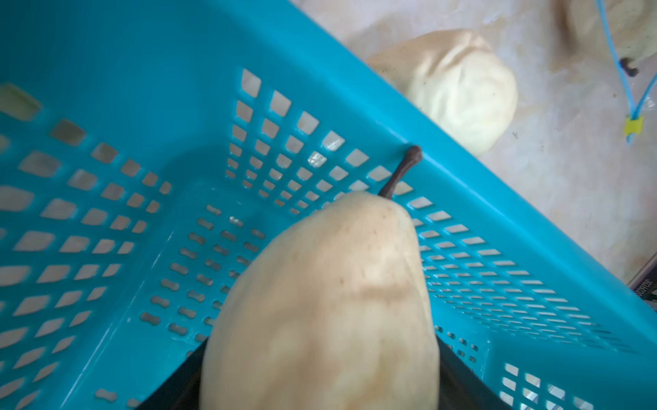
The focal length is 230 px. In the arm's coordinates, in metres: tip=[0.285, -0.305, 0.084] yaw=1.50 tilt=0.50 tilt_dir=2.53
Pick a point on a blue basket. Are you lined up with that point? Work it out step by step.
Blue basket: at (103, 284)
Where the gripper would land: (298, 273)
Gap right in the picture ≈ -0.106 m
Gap up in the picture ≈ 0.009 m (as if seen from straight overhead; perspective puts the point's pixel below the landing spot)
Picture right, in the arm's axes = (cos(yaw), sin(yaw)) = (cos(1.50), sin(1.50)) = (0.071, 0.997)
Picture up, in the arm's axes = (-sin(yaw), cos(yaw)) = (-0.997, 0.071)
Move = gap right × picture right + gap up × picture up = -0.106 × (0.071, 0.997) + 0.009 × (-0.997, 0.071) = (-0.016, -0.105) m
Goal = tip + move = (0.285, -0.305) + (-0.016, -0.105) = (0.269, -0.410) m
Distance to move = √((-0.016)² + (-0.105)²) = 0.106 m
Lined up (within 0.02 m)? 0.106 ≥ 0.02, so no
